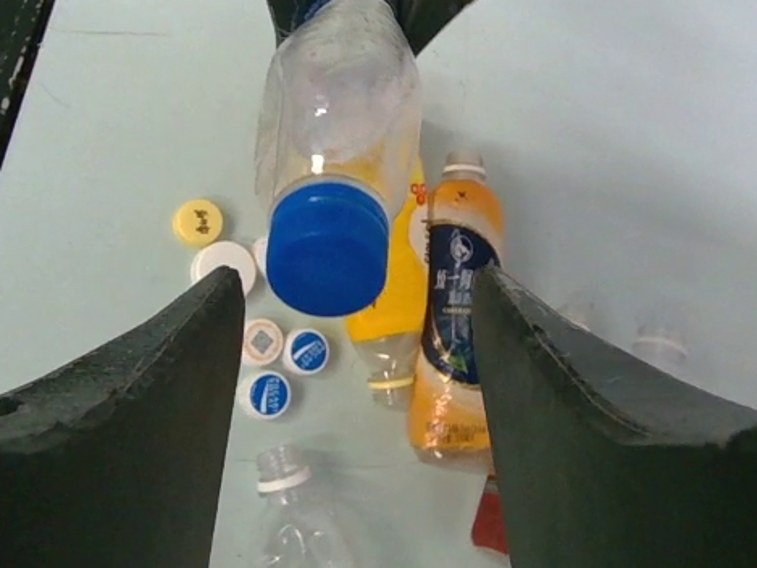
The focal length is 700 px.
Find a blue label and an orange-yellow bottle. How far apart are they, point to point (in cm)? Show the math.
Blue label: at (459, 249), depth ≈ 46.5 cm
Orange-yellow bottle: at (449, 434), depth ≈ 44.0 cm
Gap across the image ≈ 11.6 cm
Depth gap = 46.5 - 44.0 = 2.5 cm
Straight-line distance = √(gap across the image² + depth gap²) = √(11.6² + 2.5²) = 11.9 cm
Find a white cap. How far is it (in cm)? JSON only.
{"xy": [307, 342], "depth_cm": 44.6}
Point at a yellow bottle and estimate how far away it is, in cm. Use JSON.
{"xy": [388, 325], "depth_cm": 44.6}
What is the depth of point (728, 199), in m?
0.694
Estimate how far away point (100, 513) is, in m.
0.070
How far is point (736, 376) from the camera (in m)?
0.641
